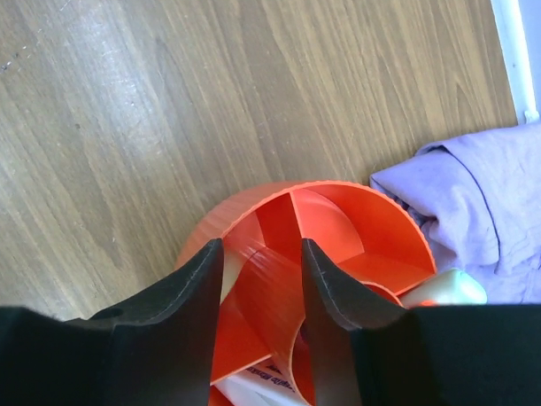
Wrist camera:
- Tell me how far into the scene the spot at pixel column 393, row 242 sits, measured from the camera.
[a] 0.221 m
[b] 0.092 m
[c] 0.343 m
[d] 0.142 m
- [a]
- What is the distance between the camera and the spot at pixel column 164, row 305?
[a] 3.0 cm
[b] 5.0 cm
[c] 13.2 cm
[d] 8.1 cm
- [d]
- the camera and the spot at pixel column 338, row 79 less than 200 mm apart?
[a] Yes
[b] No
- [b]
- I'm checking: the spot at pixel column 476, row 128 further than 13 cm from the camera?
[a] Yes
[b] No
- [a]
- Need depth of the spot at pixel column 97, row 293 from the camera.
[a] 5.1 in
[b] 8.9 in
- [b]
